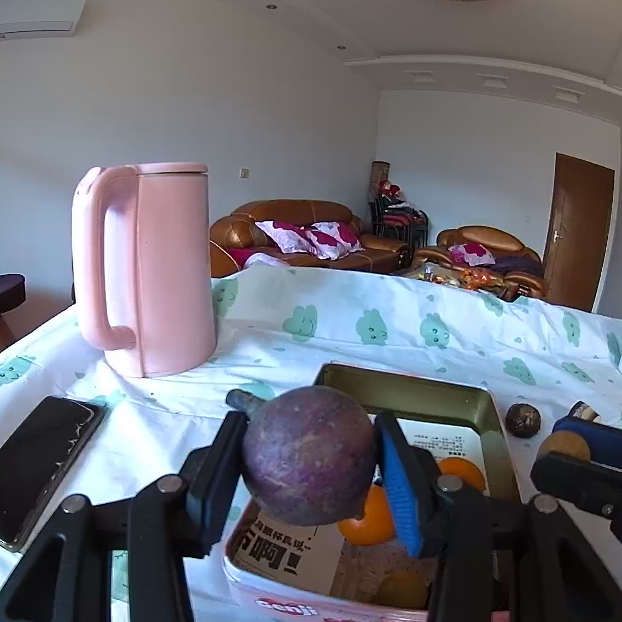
Can you estimate how wide the round purple-brown fruit at (308, 443) actually is in centimeters? Answer in JSON.
Answer: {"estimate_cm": 4.0}
Guess how far the round purple-brown fruit at (308, 443) is from the lens. [centimeters] Answer in JSON.
Answer: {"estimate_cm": 8.9}
